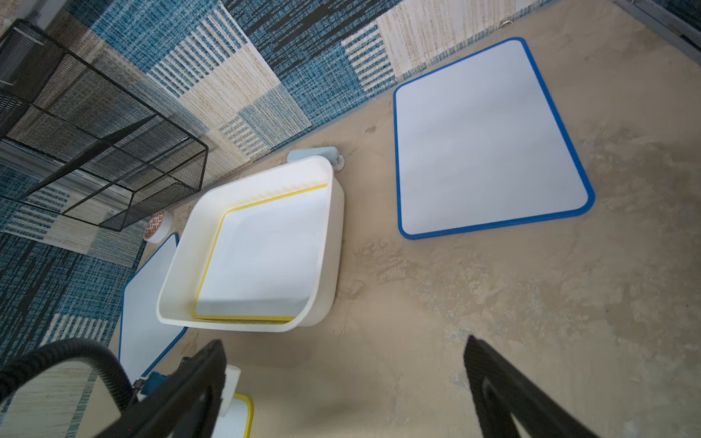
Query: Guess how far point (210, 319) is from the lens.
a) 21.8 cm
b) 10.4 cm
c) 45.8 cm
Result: c) 45.8 cm
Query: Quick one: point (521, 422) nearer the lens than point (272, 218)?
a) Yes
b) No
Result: a) Yes
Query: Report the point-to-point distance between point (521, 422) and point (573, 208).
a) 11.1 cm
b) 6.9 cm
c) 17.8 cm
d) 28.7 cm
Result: d) 28.7 cm
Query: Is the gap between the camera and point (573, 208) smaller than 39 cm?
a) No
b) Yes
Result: b) Yes
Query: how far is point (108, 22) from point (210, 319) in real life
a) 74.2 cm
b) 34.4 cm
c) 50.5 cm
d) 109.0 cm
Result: c) 50.5 cm
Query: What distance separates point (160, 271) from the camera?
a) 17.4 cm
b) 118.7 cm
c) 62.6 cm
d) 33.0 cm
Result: c) 62.6 cm
